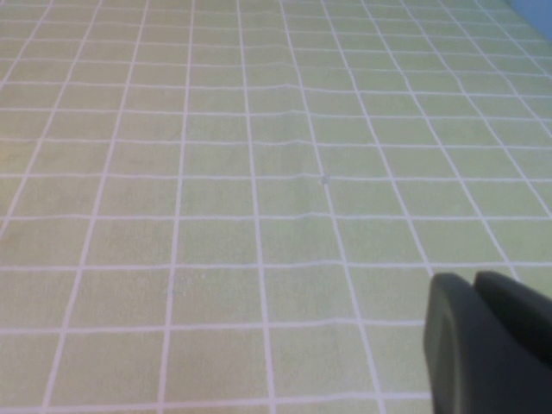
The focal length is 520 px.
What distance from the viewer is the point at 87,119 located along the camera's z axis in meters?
0.46

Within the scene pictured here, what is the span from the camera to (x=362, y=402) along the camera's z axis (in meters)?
0.27

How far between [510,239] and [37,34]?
0.51 meters

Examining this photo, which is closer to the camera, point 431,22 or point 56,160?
point 56,160

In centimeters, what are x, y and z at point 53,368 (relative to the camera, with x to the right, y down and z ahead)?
(-11.4, 7.7, 27.1)

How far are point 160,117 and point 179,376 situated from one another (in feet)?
0.87

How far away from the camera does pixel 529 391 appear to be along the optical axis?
0.06 metres

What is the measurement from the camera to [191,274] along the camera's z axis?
12.96 inches

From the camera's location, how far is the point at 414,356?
29.2 centimetres

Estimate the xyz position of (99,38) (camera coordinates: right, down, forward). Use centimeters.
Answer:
(-18.9, -19.4, 57.0)

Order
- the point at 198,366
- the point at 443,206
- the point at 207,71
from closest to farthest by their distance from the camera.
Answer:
the point at 198,366 < the point at 443,206 < the point at 207,71

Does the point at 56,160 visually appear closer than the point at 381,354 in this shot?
No

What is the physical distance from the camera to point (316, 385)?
0.895 ft

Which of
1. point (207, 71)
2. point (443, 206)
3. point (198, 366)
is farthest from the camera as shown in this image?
point (207, 71)

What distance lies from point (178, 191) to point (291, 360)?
167mm

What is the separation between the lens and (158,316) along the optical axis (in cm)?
30.1

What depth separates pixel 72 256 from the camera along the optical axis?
334mm

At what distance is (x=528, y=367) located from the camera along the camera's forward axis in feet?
0.23

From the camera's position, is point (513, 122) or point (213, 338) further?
point (513, 122)

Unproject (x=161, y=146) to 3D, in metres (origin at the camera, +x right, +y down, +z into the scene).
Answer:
(-0.094, -0.060, 0.435)

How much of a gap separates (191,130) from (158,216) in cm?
11.5

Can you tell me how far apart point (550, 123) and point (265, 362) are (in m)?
0.41

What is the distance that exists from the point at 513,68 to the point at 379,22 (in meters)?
0.17
